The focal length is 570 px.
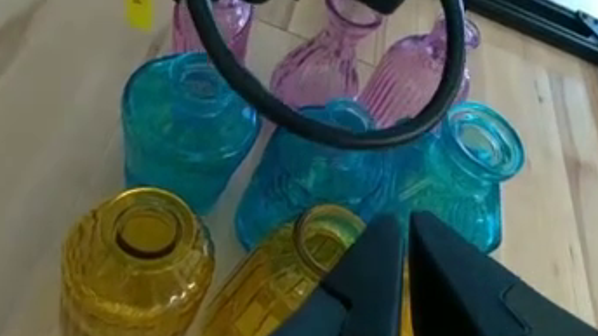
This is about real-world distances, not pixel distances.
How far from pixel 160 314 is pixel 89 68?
264 millimetres

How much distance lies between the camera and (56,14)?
1.510ft

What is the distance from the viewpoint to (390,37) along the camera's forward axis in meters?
0.591

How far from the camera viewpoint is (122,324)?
23.2cm

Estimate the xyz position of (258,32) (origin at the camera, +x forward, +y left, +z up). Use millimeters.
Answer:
(461, 32, 110)

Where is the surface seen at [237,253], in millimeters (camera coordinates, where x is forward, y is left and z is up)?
(342, 35, -50)

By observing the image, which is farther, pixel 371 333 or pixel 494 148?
pixel 494 148

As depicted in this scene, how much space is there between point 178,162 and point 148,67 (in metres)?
0.053

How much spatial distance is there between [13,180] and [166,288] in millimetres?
189

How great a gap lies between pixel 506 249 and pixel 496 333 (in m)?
0.440

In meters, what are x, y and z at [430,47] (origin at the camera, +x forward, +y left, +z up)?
(0.337, -0.080, 0.073)

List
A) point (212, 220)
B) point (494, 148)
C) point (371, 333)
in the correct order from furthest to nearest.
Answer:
point (212, 220)
point (494, 148)
point (371, 333)

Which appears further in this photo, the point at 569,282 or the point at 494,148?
the point at 569,282

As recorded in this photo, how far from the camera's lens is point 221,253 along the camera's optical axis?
33.9cm

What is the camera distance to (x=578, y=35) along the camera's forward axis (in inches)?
27.89

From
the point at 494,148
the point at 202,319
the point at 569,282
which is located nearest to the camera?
the point at 494,148

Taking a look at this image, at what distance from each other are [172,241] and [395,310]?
0.565ft

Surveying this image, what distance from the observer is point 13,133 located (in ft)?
1.271

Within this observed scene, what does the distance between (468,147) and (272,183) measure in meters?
0.101

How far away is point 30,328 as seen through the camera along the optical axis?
0.323 meters

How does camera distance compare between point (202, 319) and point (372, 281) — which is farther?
point (202, 319)

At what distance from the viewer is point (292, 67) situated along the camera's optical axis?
14.41 inches

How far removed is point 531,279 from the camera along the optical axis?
0.459 metres
